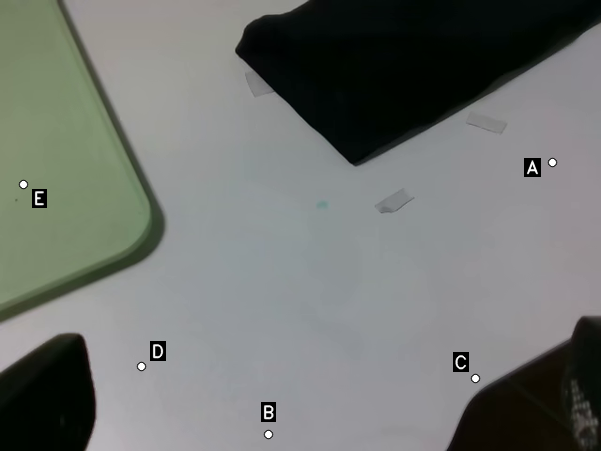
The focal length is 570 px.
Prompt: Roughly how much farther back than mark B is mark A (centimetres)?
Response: 10.3 cm

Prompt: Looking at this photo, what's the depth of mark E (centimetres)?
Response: 43.2 cm

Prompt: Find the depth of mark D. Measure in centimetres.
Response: 36.1 cm

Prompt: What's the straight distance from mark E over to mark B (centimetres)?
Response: 26.0 cm

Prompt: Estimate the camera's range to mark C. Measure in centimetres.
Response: 35.5 cm

